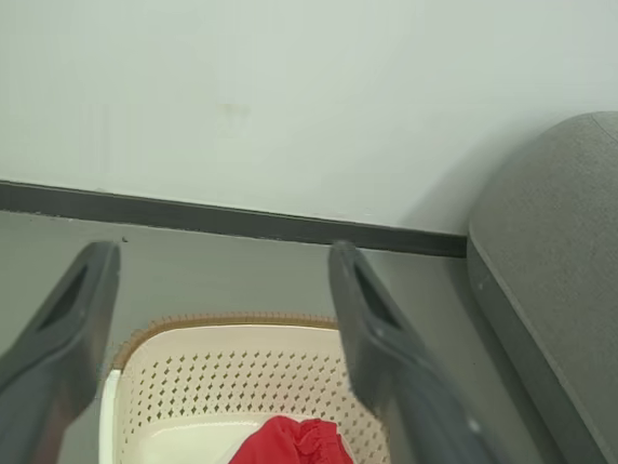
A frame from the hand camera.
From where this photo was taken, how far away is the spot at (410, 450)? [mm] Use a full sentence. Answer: In this image, the depth of the spot at (410, 450) is roughly 80 millimetres.
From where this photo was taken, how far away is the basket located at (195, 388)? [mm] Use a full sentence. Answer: In this image, the depth of the basket located at (195, 388) is roughly 529 millimetres.
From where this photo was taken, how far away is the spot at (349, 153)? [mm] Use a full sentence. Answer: In this image, the depth of the spot at (349, 153) is roughly 746 millimetres.
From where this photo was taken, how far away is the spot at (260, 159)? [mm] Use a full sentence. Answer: In this image, the depth of the spot at (260, 159) is roughly 721 millimetres.
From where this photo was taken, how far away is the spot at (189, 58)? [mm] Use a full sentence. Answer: In this image, the depth of the spot at (189, 58) is roughly 604 millimetres.
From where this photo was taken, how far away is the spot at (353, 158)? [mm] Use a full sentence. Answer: In this image, the depth of the spot at (353, 158) is roughly 755 millimetres.
